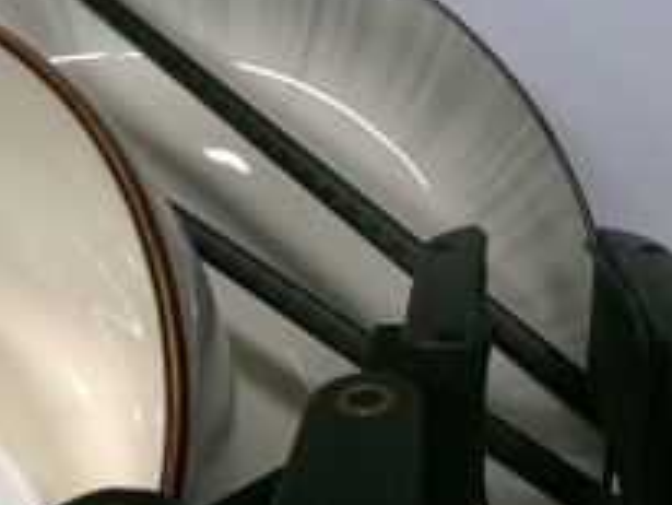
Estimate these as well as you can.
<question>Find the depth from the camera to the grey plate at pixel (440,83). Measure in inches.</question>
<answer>The camera is 5.4 inches from the grey plate at pixel (440,83).</answer>
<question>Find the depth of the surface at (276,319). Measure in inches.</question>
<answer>The camera is 5.7 inches from the surface at (276,319).</answer>
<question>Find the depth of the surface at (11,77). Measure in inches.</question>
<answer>The camera is 3.6 inches from the surface at (11,77).</answer>
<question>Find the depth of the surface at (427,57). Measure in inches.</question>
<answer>The camera is 5.4 inches from the surface at (427,57).</answer>
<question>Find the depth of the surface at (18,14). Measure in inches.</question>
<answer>The camera is 6.2 inches from the surface at (18,14).</answer>
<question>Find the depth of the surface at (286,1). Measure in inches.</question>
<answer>The camera is 5.9 inches from the surface at (286,1).</answer>
